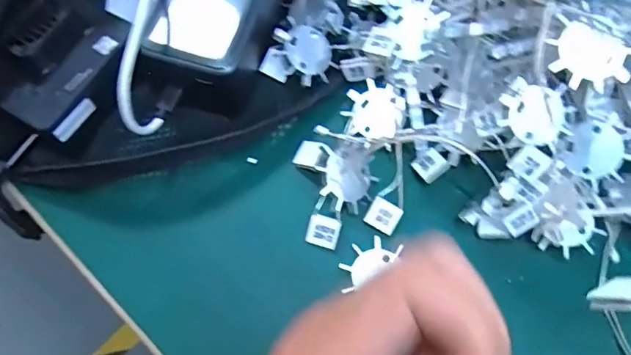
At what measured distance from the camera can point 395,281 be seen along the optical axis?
141 millimetres

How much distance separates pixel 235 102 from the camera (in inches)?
11.65

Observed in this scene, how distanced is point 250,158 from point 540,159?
15.4 cm

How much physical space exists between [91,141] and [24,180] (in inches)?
1.58

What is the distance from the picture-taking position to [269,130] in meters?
0.297

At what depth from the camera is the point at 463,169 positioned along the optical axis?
285mm

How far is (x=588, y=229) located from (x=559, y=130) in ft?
0.177

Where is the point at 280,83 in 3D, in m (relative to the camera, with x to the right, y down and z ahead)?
(-0.021, -0.057, 0.305)

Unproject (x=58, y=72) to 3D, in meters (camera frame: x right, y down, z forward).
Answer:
(-0.137, -0.056, 0.271)

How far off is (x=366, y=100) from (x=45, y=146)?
7.16 inches

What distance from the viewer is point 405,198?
0.921 ft

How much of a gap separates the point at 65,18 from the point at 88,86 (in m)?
0.037

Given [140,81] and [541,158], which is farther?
[140,81]

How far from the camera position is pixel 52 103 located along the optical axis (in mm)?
265

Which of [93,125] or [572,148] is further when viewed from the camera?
[93,125]

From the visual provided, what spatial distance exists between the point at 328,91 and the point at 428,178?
0.252 feet

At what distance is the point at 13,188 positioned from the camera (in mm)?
281

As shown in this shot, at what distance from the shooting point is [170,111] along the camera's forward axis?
278 mm

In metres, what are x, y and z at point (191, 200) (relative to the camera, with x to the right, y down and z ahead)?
(-0.070, 0.013, 0.289)

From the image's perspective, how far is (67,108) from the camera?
0.265m
